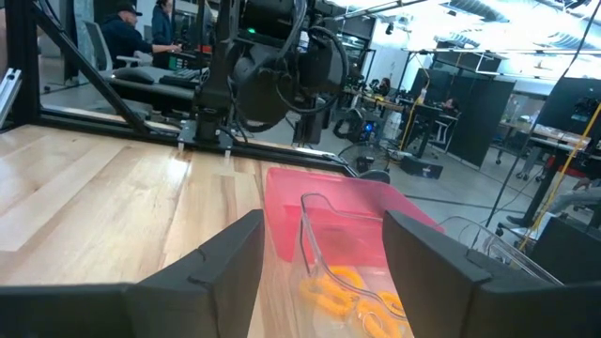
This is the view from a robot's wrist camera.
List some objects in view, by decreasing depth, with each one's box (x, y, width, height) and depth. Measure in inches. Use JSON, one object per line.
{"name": "black partition panel", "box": [449, 77, 66, 90], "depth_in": 194.0}
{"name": "black desk", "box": [399, 99, 43, 59], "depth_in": 170.9}
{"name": "black desk", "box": [523, 137, 78, 90], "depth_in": 94.0}
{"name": "black desk", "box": [102, 67, 91, 44], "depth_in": 39.2}
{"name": "pink plastic bin", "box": [265, 168, 177, 99], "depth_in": 15.9}
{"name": "orange ring", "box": [329, 266, 35, 23], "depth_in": 15.6}
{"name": "orange ring", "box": [378, 291, 28, 25], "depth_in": 14.2}
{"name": "orange ring", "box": [300, 279, 57, 40], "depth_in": 13.0}
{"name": "clear plastic bin", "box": [290, 193, 123, 145], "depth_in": 12.9}

